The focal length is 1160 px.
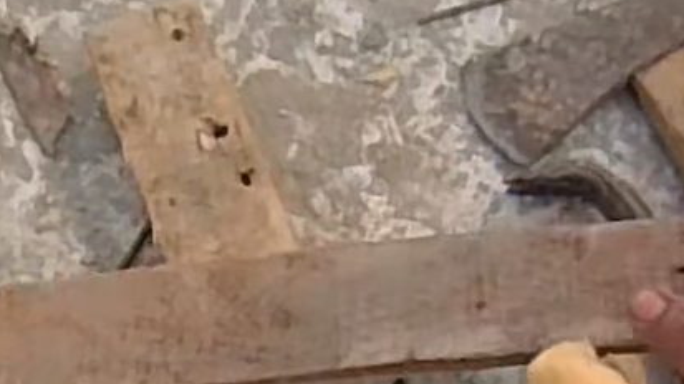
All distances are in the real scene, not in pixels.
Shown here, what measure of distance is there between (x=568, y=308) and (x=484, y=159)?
131 mm

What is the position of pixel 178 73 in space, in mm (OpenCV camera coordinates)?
(-73, -53, 522)

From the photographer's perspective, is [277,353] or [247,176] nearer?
[277,353]

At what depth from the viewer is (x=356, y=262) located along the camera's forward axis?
1.471 ft

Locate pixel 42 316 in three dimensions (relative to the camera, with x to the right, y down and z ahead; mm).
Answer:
(-120, 50, 460)

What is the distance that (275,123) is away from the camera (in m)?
0.553

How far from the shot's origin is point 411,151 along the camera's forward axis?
0.554 m

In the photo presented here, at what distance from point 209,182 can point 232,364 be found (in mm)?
93

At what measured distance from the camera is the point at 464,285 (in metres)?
0.444

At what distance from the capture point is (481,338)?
0.439 m

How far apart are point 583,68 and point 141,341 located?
24.5cm

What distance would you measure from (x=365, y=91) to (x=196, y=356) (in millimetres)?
173

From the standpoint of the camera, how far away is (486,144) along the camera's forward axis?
55.4 cm

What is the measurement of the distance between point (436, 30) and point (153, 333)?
216 millimetres

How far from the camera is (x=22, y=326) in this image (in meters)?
0.459

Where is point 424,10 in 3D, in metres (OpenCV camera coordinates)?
(0.040, -0.088, 0.576)

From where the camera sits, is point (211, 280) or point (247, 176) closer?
point (211, 280)

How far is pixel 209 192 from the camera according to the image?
50.5 centimetres

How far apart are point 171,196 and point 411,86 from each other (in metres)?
0.134

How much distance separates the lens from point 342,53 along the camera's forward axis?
0.569 m
